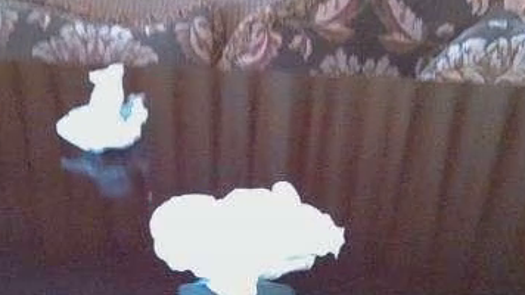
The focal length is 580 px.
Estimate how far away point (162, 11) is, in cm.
158.6
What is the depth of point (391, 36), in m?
1.316
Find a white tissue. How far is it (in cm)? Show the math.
Position in the image: (108, 123)
Endpoints: (90, 99), (140, 132)
Apparent span = √((140 - 90)² + (132 - 99)²) = 60 px
Real span ≈ 3.9 cm
Depth = focal length × real span / apparent span = 580 × 3.9 / 60 = 37.7 cm
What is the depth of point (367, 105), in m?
0.440
